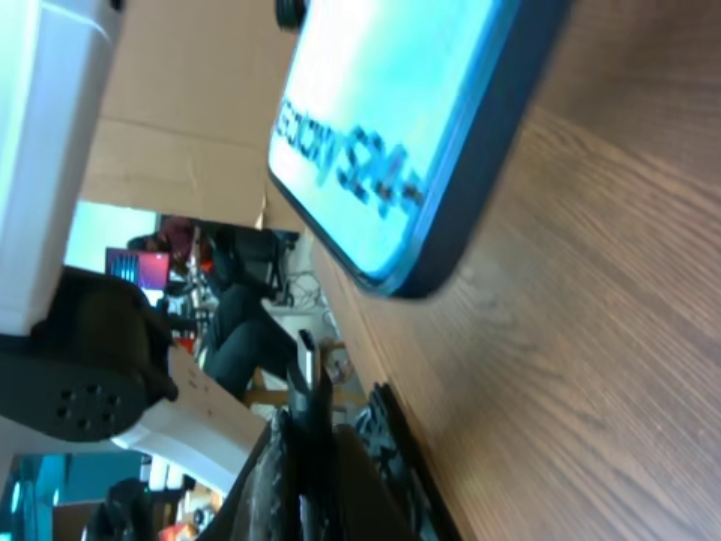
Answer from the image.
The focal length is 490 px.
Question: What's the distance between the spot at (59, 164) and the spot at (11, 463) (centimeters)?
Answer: approximately 479.5 cm

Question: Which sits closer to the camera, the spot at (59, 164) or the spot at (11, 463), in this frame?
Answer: the spot at (59, 164)

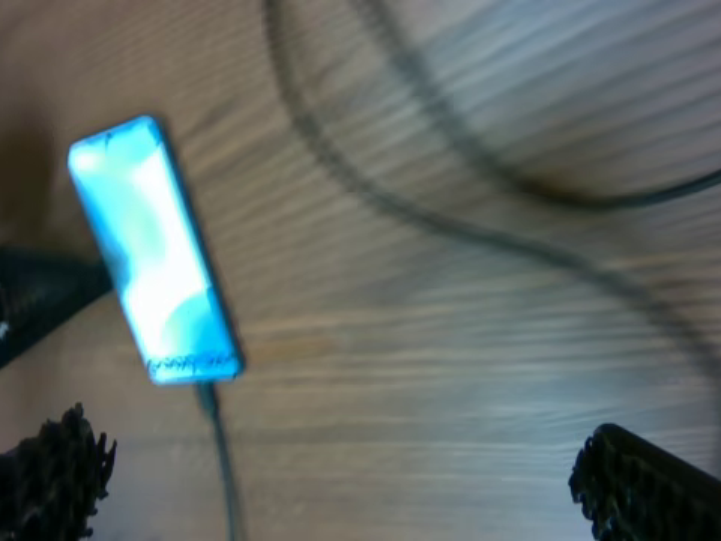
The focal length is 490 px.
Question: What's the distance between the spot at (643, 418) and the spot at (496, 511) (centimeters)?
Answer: approximately 9.7 cm

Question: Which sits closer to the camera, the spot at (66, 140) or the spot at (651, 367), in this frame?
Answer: the spot at (651, 367)

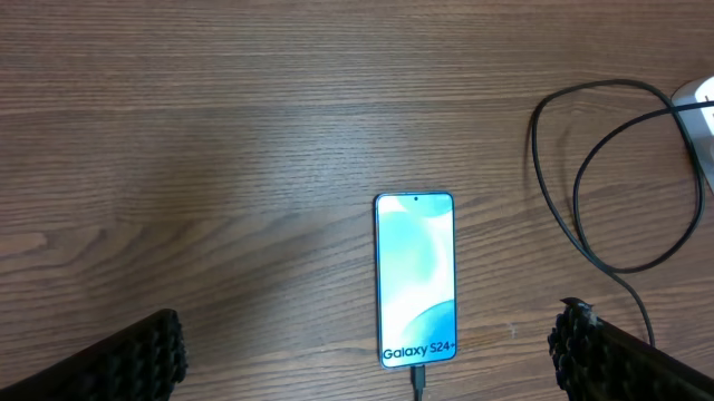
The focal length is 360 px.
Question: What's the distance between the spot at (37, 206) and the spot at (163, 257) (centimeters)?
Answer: approximately 9.5 cm

